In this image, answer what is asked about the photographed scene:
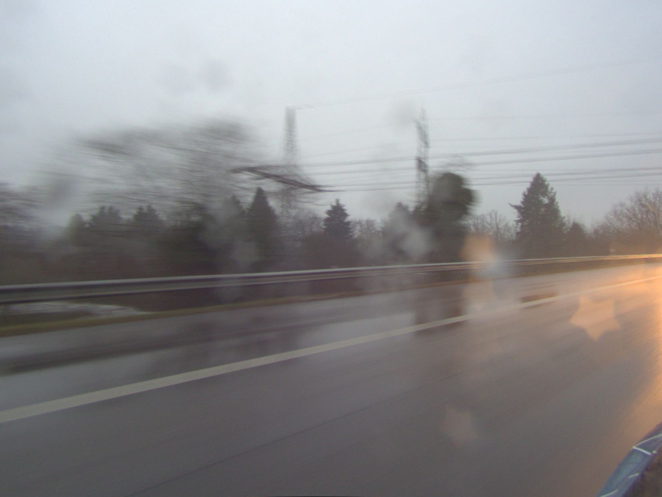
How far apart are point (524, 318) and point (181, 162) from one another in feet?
50.4

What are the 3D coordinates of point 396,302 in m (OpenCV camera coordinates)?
(1.70, 1.33, 10.62)

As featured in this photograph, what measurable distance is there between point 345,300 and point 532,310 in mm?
4380

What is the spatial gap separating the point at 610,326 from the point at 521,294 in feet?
15.7

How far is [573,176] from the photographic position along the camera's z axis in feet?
139

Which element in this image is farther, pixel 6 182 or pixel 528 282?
pixel 6 182

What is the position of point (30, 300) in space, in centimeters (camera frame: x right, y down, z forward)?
(-531, 89, 709)

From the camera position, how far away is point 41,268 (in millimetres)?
10790

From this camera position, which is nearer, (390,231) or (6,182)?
(6,182)

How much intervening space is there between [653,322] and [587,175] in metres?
40.2

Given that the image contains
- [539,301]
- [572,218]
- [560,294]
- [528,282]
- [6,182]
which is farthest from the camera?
[572,218]

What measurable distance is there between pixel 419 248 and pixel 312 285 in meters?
9.18

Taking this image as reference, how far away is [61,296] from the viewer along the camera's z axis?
7.39 meters

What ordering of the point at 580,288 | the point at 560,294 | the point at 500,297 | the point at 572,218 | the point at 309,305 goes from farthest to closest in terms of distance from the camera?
1. the point at 572,218
2. the point at 580,288
3. the point at 560,294
4. the point at 500,297
5. the point at 309,305

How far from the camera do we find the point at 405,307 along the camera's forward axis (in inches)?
383

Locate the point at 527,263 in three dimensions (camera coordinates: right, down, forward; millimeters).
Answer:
(9842, 720, 20961)

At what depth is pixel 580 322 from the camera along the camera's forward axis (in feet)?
26.5

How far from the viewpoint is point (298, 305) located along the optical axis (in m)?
10.0

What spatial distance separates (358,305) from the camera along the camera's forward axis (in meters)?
10.0

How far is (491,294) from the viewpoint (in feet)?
40.1

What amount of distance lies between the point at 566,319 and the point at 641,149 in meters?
30.1

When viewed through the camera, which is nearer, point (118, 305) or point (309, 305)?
point (309, 305)

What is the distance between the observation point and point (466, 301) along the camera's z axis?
10872 millimetres
